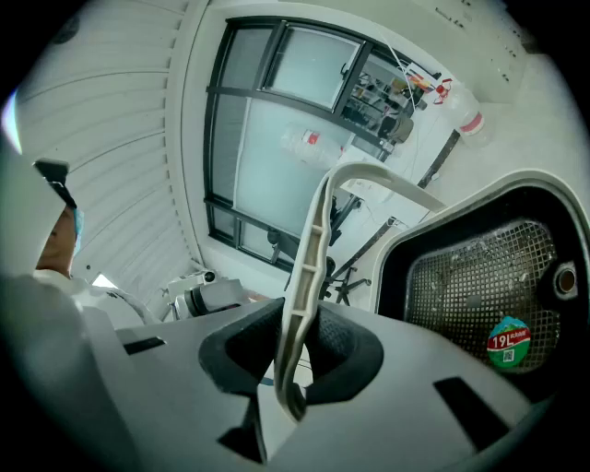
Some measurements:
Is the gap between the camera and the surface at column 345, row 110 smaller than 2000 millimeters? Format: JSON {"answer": true}
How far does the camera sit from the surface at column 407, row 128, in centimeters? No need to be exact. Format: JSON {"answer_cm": 85}
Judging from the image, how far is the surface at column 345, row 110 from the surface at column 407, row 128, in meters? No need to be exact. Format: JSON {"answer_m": 0.63}
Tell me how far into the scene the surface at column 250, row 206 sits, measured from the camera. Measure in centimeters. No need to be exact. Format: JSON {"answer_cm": 216}
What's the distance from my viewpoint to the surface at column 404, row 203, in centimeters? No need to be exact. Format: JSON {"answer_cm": 93}
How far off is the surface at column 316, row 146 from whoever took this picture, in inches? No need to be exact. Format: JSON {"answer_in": 35}
